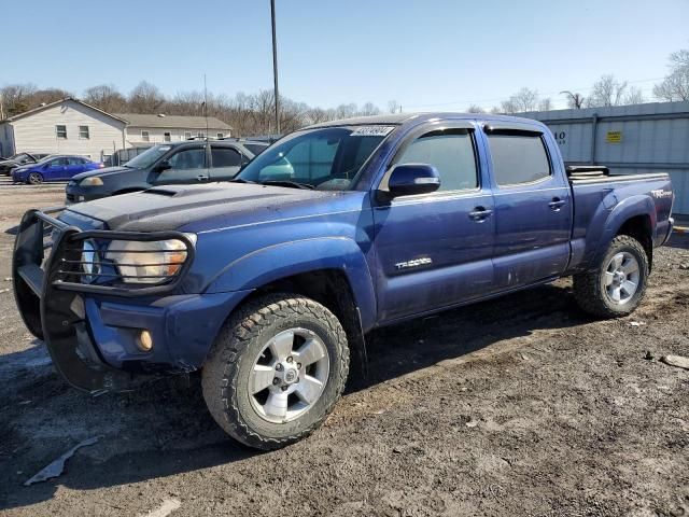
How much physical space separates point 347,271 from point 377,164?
0.81 m

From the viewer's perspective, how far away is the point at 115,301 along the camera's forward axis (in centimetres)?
290

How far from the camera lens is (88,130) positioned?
2029 inches

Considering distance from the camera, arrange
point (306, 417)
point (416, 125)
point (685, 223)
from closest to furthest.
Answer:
point (306, 417) → point (416, 125) → point (685, 223)

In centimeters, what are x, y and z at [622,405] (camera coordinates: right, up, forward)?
(179, -95, 371)

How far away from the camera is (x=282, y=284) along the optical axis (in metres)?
3.38

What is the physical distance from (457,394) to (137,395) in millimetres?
2184

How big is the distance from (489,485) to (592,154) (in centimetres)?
1363

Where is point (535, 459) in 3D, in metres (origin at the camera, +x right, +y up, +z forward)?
(1.02, -1.07, 3.07)

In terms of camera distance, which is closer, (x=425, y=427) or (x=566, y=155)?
(x=425, y=427)

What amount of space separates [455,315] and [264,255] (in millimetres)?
3182

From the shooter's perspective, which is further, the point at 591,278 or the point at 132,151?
the point at 132,151

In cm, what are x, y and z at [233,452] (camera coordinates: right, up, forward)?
(-62, -108, 320)

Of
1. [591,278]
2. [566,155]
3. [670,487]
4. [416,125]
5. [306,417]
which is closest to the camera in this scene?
[670,487]

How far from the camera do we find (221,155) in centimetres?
1091

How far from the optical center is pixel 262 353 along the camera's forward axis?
10.2 feet

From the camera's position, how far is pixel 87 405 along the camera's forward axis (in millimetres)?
3820

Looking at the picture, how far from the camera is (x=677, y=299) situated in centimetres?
620

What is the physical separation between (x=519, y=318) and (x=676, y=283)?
8.66 feet

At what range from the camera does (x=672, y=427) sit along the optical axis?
3.41 metres

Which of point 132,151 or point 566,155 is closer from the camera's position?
point 566,155

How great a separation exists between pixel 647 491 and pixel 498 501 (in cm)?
73

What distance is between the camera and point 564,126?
50.2 ft
